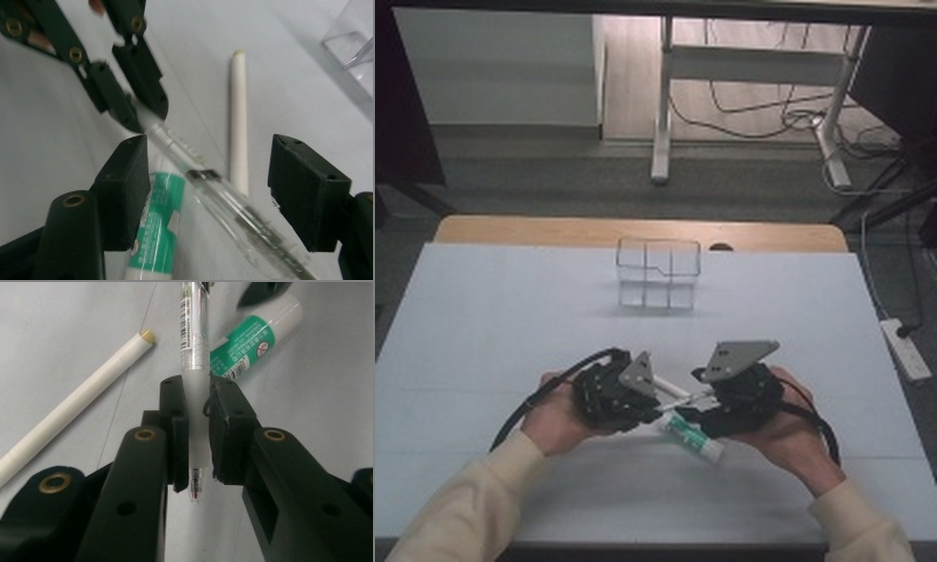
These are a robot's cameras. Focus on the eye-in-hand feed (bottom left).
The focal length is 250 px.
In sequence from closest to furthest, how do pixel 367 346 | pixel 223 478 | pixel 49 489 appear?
pixel 49 489
pixel 223 478
pixel 367 346

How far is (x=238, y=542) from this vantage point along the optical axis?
0.145 m

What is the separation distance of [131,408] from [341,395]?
0.136m

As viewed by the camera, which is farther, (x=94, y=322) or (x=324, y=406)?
(x=94, y=322)

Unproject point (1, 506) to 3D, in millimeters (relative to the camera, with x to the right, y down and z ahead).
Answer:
(-116, 53, 154)

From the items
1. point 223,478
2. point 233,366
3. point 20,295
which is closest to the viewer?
point 223,478

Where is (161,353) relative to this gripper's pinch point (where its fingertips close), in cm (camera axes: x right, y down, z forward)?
(-1.9, -4.3, 6.8)

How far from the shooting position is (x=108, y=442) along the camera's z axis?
0.162 meters

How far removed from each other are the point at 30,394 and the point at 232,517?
15.6 centimetres

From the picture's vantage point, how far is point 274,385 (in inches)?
6.58

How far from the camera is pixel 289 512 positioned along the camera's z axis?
0.057 metres

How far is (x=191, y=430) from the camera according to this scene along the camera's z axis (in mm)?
100

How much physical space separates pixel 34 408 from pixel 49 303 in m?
0.084

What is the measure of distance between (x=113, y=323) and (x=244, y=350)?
0.099 meters

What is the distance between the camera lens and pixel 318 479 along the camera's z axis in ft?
0.203

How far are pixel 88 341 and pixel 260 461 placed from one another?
15.8 centimetres

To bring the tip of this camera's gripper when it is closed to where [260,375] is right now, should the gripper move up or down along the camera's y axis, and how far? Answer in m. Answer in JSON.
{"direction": "up", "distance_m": 0.026}

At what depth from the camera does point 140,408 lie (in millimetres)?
167

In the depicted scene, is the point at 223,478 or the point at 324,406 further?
the point at 324,406

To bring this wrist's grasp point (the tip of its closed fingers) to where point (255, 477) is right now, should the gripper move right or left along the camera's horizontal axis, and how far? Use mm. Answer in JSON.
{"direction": "right", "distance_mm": 20}

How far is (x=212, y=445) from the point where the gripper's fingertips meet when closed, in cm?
2.1

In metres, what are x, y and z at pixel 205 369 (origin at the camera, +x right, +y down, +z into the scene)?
(0.007, -0.020, 0.097)

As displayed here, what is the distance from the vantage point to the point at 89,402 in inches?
6.42

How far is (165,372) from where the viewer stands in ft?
0.566

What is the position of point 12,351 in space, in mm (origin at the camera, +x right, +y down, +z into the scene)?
(-128, -52, 181)

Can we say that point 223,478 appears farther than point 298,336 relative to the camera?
No

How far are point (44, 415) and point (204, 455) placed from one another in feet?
0.407
